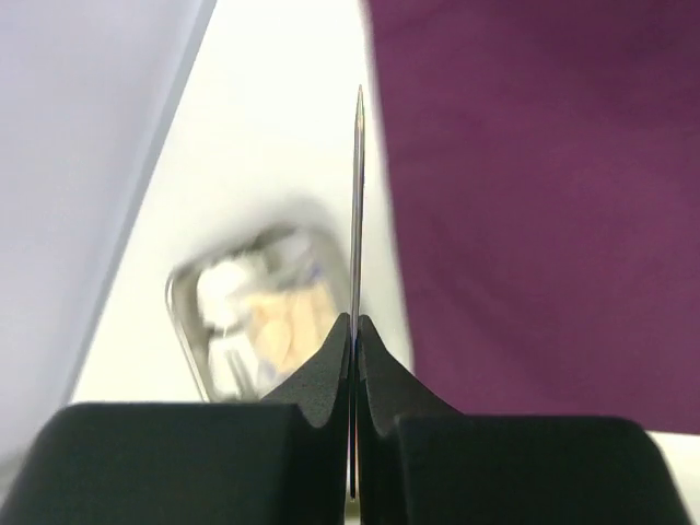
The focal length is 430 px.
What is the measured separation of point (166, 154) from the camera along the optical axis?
0.408 meters

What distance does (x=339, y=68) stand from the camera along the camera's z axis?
1.070 feet

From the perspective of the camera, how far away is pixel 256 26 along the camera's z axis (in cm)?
35.0

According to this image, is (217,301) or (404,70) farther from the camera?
(217,301)

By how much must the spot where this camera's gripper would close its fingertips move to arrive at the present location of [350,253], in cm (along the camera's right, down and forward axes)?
(-0.4, -3.0, 19.4)

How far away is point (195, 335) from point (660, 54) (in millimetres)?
393

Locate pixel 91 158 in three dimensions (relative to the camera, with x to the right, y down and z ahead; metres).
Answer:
(-0.240, -0.097, 0.380)

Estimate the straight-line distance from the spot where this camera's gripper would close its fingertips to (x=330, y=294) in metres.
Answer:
0.181

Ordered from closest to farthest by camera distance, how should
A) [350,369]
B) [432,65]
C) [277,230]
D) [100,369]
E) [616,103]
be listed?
[350,369] → [616,103] → [432,65] → [277,230] → [100,369]

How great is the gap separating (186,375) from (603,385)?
374 mm

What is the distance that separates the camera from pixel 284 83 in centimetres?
34.7

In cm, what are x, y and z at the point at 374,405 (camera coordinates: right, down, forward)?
(0.3, 2.4, 7.3)

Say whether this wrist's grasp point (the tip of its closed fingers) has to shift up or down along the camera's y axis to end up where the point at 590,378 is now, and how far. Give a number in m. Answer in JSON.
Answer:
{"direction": "down", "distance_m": 0.056}

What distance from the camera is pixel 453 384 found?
31.7 centimetres

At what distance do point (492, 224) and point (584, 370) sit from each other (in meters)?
0.115

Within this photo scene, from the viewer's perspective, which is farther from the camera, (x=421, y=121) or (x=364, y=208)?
(x=364, y=208)

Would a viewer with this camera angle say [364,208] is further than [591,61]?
Yes

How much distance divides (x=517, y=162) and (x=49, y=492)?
29.7cm

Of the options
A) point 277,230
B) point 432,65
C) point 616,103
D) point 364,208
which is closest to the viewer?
point 616,103

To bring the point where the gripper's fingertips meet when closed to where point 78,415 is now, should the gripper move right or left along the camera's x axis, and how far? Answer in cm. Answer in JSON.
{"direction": "left", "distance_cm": 2.1}

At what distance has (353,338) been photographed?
11.9cm

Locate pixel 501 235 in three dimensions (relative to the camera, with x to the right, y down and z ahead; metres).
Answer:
(0.099, -0.021, 0.293)

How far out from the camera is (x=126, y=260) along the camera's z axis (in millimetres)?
450

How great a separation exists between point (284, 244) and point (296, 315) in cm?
5.8

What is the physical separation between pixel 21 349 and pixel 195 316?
225mm

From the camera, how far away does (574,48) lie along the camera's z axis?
10.31 inches

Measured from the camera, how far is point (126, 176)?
423mm
